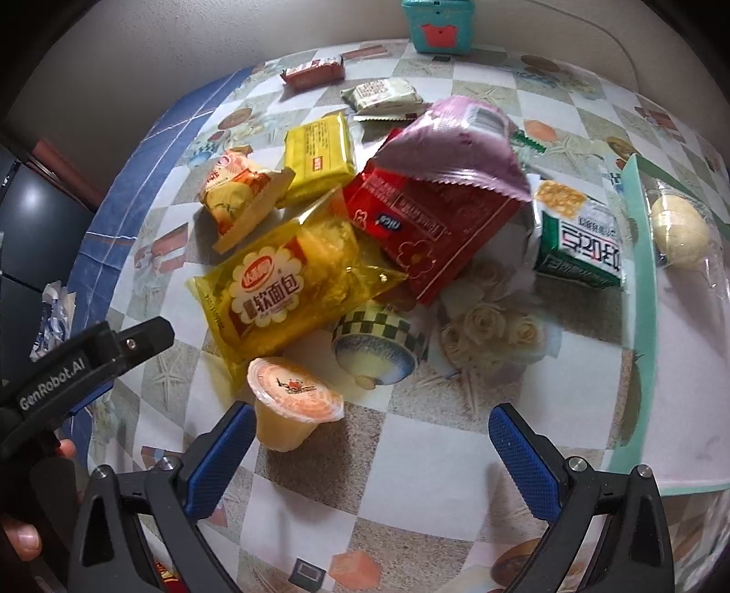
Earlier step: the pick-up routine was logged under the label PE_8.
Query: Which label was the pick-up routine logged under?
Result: PE_8
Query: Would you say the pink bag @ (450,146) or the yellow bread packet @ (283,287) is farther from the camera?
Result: yellow bread packet
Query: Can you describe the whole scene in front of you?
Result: I'm looking down at a table covered with a checkered, seashell-patterned cloth, with a group of packaged snacks in the middle. A light-coloured tray with a green rim sits on the right and holds a round item in clear wrapping. My two gripper fingers with blue pads reach in from the bottom of the view.
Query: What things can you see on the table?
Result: Snack packets, a jelly cup, a tray, a teal container
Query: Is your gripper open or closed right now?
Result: My gripper is open.
